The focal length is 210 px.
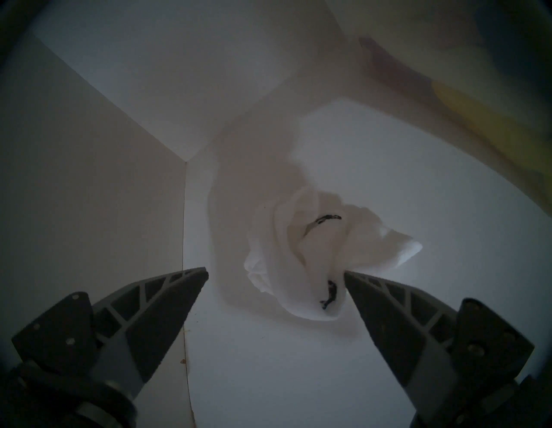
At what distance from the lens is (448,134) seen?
0.540 ft

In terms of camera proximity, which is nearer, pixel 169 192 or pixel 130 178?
pixel 130 178

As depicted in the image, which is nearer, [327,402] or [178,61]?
[327,402]

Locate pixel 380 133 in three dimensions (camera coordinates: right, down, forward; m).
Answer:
(0.111, -0.083, 0.208)

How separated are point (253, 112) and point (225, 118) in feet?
0.202

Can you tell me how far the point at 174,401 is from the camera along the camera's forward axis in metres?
0.161

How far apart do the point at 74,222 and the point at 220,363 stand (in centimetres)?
20.8

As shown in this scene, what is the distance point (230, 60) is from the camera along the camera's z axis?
13.52 inches

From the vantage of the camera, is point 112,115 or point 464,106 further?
point 112,115

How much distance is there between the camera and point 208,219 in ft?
1.011

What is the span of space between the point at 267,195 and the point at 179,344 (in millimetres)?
196

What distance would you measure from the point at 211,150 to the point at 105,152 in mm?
194

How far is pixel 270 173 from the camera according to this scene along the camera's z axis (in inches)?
10.94

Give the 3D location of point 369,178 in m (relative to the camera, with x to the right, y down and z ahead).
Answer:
(0.089, -0.033, 0.192)

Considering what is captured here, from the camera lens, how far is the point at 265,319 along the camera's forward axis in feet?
0.595

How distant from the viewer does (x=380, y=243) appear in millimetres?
133

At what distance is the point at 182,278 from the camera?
91mm
